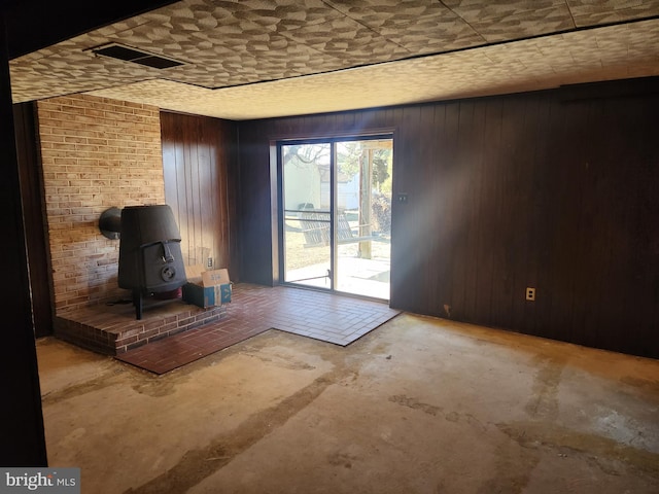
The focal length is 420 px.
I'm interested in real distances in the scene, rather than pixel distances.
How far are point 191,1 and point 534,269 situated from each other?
3695 mm

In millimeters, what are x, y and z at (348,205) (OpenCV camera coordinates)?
(255, -557, 5566)

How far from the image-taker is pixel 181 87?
3.66 m

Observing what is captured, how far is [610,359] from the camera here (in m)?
3.53

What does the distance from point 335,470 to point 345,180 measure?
3.86m

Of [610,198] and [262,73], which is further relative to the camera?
[610,198]

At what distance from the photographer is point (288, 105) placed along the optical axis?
461 centimetres

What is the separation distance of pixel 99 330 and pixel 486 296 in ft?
12.2

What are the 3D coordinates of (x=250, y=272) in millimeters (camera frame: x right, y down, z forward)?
(-1172, 375, 6195)

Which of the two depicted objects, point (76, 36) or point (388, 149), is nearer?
point (76, 36)

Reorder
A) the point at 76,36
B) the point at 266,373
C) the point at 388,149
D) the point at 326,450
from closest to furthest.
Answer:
the point at 76,36 → the point at 326,450 → the point at 266,373 → the point at 388,149

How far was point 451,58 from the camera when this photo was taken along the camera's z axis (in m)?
2.75

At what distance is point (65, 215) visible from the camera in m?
3.99

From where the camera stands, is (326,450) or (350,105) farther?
(350,105)

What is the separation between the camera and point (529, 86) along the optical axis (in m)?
3.69

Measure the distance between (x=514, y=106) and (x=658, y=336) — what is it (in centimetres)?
237

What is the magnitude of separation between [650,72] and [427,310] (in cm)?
289

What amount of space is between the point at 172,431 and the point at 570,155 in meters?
3.86

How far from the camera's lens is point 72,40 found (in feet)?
6.32

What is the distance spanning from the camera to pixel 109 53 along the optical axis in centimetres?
215

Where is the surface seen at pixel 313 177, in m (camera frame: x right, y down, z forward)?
(-0.22, -0.94, 5.65)

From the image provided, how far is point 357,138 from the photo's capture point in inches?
201

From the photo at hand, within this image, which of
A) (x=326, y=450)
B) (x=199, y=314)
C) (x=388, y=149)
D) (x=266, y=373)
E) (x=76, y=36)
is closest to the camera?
(x=76, y=36)
